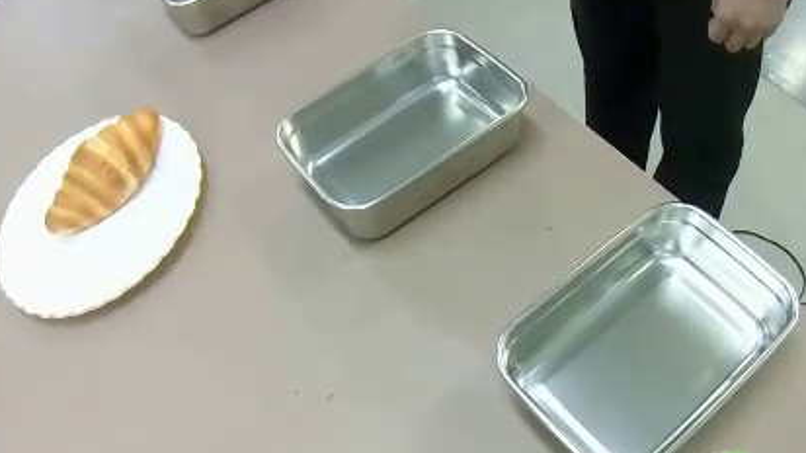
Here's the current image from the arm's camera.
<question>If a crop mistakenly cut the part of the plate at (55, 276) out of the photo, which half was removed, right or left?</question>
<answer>left</answer>
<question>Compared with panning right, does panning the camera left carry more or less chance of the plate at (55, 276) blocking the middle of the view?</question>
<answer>more</answer>
